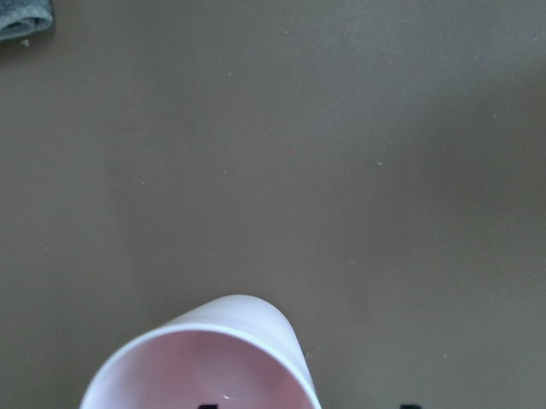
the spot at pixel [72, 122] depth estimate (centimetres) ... 20.7
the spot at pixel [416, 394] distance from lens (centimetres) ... 19.4
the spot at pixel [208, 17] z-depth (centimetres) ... 20.2
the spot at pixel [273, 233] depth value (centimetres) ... 19.9
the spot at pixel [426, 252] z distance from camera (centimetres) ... 19.4
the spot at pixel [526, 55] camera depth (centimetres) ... 19.1
